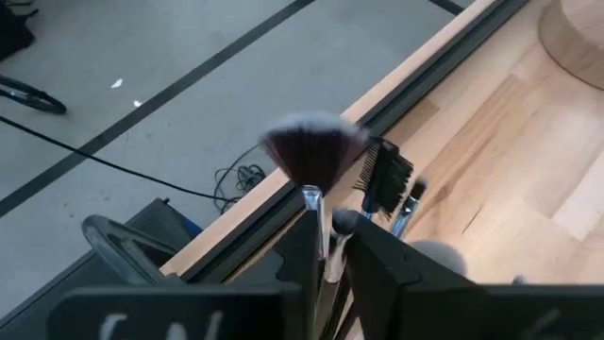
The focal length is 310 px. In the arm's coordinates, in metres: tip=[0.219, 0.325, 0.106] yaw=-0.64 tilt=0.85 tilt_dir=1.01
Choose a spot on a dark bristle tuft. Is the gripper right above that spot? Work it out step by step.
Dark bristle tuft: at (313, 143)
Spot straight below the gripper: (334, 280)
Error right in the picture ~ -0.005 m
Error up in the picture ~ 0.027 m
Picture right, in the arm's axes = (cos(yaw), sin(yaw)) = (cos(-0.64), sin(-0.64)) = (0.802, -0.597)
Picture up, in the arm's axes = (-sin(yaw), cos(yaw)) = (0.597, 0.802)
Move = error right * picture right + error up * picture up = -0.005 * (0.802, -0.597) + 0.027 * (0.597, 0.802) = (0.012, 0.025) m
New position = tip + move = (0.219, 0.325) + (0.012, 0.025) = (0.231, 0.350) m
Length of the move = sqrt(0.012**2 + 0.025**2) = 0.028 m
Lined up (within 0.02 m)? 0.028 >= 0.02, so no
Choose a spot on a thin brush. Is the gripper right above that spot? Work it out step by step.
Thin brush: at (387, 170)
Spot straight below the gripper: (334, 280)
Error right in the picture ~ 0.019 m
Error up in the picture ~ 0.014 m
Picture right, in the arm's axes = (cos(yaw), sin(yaw)) = (cos(-0.64), sin(-0.64)) = (0.802, -0.597)
Picture up, in the arm's axes = (-sin(yaw), cos(yaw)) = (0.597, 0.802)
Move = error right * picture right + error up * picture up = 0.019 * (0.802, -0.597) + 0.014 * (0.597, 0.802) = (0.024, 0.000) m
New position = tip + move = (0.219, 0.325) + (0.024, 0.000) = (0.243, 0.325) m
Length of the move = sqrt(0.024**2 + 0.000**2) = 0.024 m
Lined up (within 0.02 m)? 0.024 >= 0.02, so no
